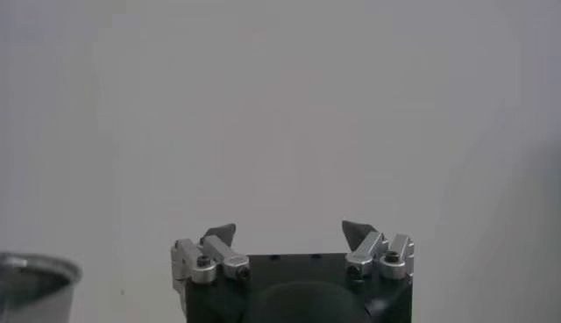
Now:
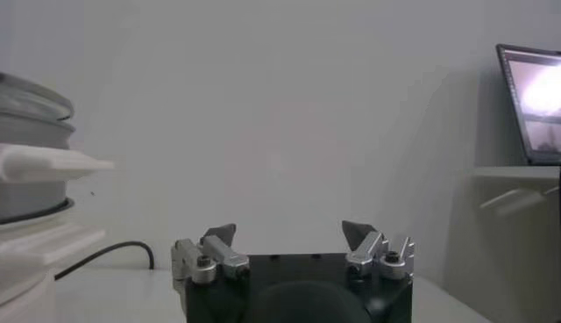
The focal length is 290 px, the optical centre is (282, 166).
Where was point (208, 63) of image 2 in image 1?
[247, 151]
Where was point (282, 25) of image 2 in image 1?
[327, 106]
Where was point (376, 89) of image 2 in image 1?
[442, 170]
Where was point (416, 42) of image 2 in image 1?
[489, 112]
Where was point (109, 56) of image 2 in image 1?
[149, 149]
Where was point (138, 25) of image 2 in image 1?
[179, 116]
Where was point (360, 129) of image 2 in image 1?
[424, 218]
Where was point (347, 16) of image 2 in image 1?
[401, 89]
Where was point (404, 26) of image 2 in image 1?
[472, 95]
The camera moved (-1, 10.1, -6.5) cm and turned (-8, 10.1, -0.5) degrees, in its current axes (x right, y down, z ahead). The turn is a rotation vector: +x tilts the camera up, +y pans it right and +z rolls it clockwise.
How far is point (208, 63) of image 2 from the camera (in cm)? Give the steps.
In image 1: (247, 151)
Lens distortion: small
Without the rotation = (247, 151) rotated by (8, -10.1, 0.5) degrees = (193, 108)
Parallax in y = 108 − 63 = 45 px
Pixels from centre = 108 − 166 = -58 px
Depth = (focal length × move down − pixels from centre × move ahead) ÷ parallax = (290 × 10.1 − (-58) × (-6.5)) ÷ 45 = (2929 − 377) ÷ 45 = 2552 ÷ 45 = 56.7 cm
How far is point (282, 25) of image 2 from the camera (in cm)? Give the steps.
In image 1: (327, 106)
Lens distortion: small
Without the rotation = (327, 106) rotated by (8, -10.1, 0.5) degrees = (277, 63)
Parallax in y = 63 − 25 = 38 px
Pixels from centre = 63 − 166 = -103 px
Depth = (focal length × move down − pixels from centre × move ahead) ÷ parallax = (290 × 10.1 − (-103) × (-6.5)) ÷ 38 = (2929 − 669.5) ÷ 38 = 2259.5 ÷ 38 = 59.5 cm
